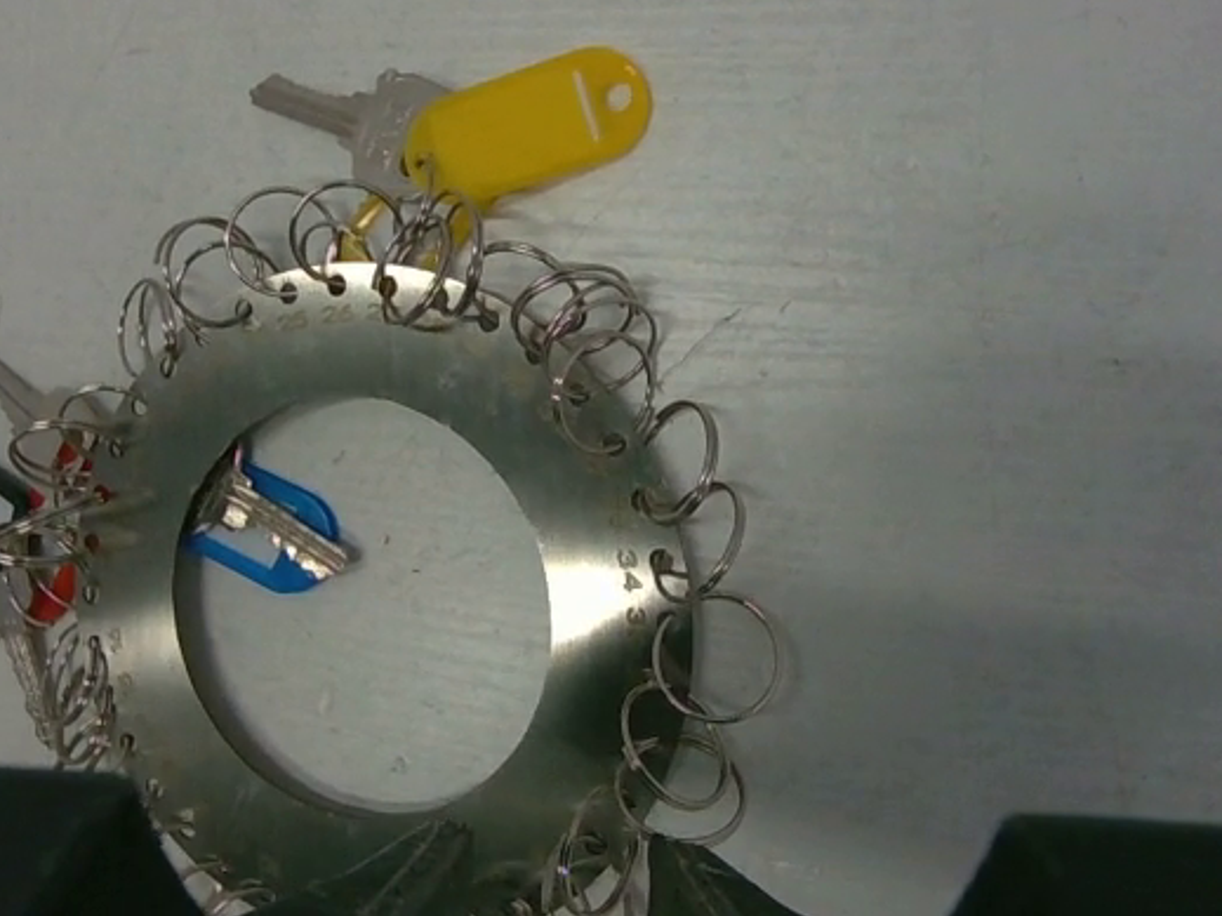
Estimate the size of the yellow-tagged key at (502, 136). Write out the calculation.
True size ≈ 4.8 cm
Edges: (407, 170), (647, 86)
Apparent size = √((647 − 407)² + (170 − 86)²) = 254 px
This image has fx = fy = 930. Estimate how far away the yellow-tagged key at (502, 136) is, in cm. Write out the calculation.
Depth = focal length × true size / apparent size = 930 × 4.8 / 254 = 17.6 cm
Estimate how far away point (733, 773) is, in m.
0.161
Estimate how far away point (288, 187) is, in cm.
18.8
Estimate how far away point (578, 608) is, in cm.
16.9
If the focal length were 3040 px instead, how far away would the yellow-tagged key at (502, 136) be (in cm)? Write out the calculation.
Depth = focal length × true size / apparent size = 3040 × 4.8 / 254 = 57.4 cm
